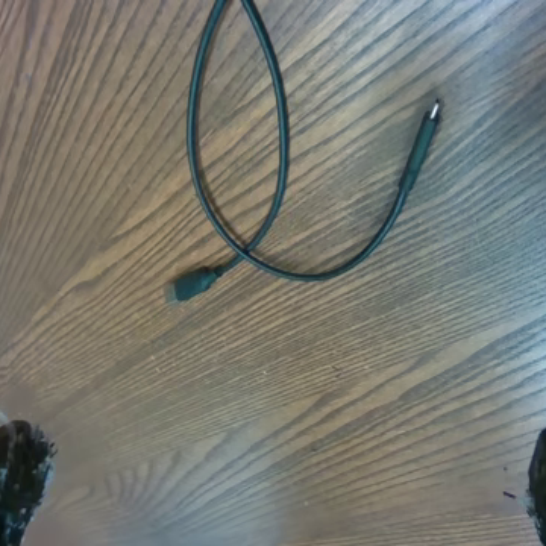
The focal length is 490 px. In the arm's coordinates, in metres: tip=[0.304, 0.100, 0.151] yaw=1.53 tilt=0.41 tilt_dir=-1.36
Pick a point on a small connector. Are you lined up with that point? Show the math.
Small connector: pixel (196, 281)
Going straight down, the gripper lands at: (435, 182)
Offset right in the image: about -0.138 m
Offset up in the image: about -0.086 m
Image right, in the arm's axes = (cos(yaw), sin(yaw)) = (cos(1.53), sin(1.53)) = (0.041, 0.999)
Image up, in the arm's axes = (-sin(yaw), cos(yaw)) = (-0.999, 0.041)
Move = offset right * image right + offset up * image up = -0.138 * (0.041, 0.999) + (-0.086) * (-0.999, 0.041) = (0.080, -0.141) m
New position = tip + move = (0.304, 0.100) + (0.080, -0.141) = (0.384, -0.041) m
Length of the move = sqrt(0.080^2 + (-0.141)^2) = 0.162 m
Lined up (within 0.02 m)? 0.162 >= 0.02, so no
